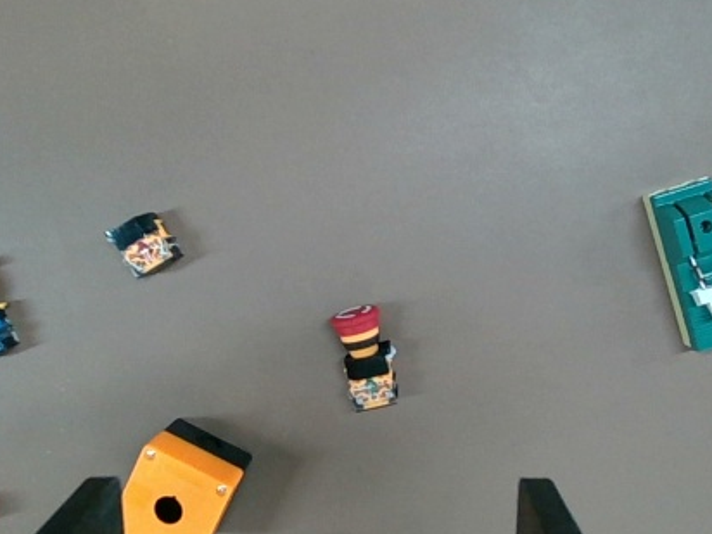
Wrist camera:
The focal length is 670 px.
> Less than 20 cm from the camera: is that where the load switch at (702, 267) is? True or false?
false
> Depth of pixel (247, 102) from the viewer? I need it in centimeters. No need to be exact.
52 cm
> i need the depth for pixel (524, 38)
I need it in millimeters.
491 mm
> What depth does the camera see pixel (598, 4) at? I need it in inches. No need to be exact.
19 in
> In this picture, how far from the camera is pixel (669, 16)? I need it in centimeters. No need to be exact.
48 cm
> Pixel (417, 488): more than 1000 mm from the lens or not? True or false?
false
